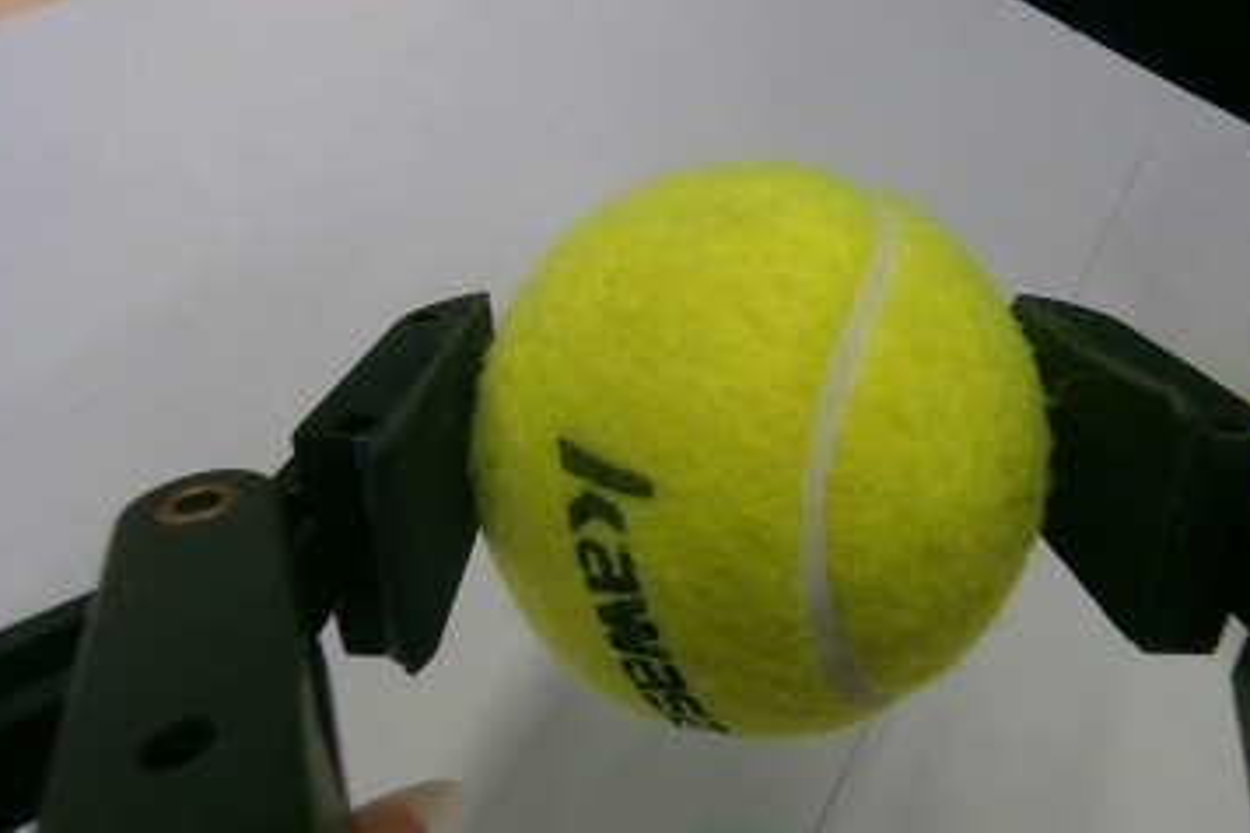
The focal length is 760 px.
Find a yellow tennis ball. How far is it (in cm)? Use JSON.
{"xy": [765, 439], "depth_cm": 6.9}
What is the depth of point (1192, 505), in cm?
7.4
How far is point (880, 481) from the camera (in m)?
0.070
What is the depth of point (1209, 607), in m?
0.078
